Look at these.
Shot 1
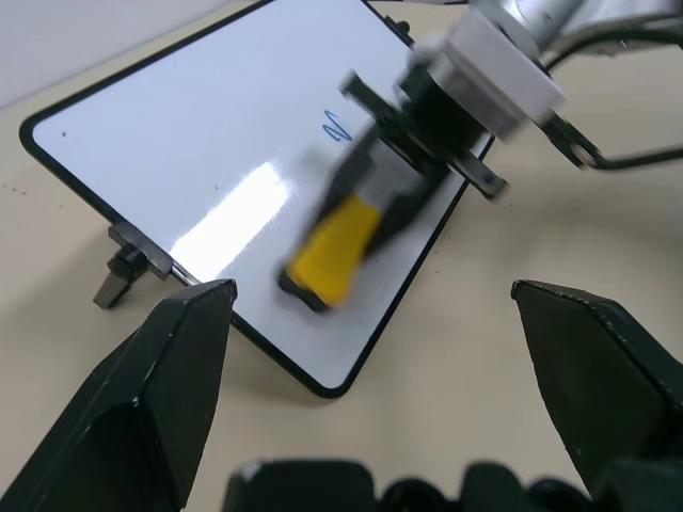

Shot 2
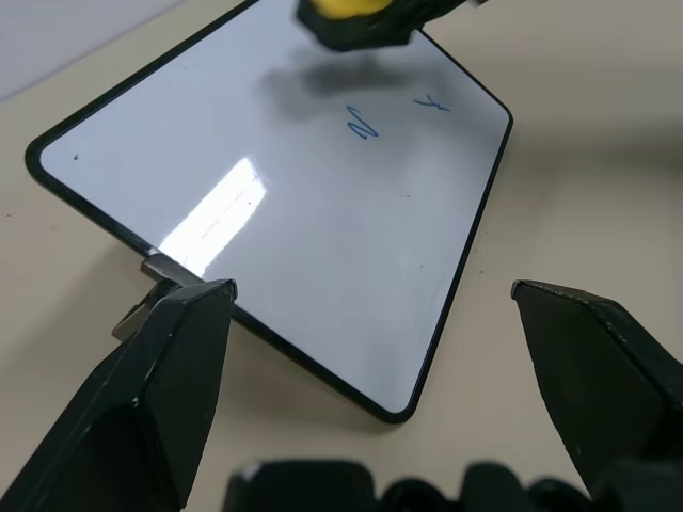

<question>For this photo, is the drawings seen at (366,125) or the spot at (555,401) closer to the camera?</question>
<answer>The spot at (555,401), by the look of it.</answer>
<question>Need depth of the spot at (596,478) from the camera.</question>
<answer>It's about 71 mm away.</answer>
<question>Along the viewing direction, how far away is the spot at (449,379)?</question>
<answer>205 mm from the camera.</answer>
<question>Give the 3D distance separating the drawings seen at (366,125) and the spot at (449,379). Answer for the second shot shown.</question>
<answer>Around 156 mm, point to point.</answer>
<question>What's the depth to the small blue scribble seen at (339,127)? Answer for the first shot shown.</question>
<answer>276 mm.</answer>
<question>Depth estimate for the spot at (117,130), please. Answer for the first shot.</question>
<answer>198 mm or so.</answer>
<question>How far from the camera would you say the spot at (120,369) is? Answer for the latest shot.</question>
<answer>62 mm, roughly.</answer>
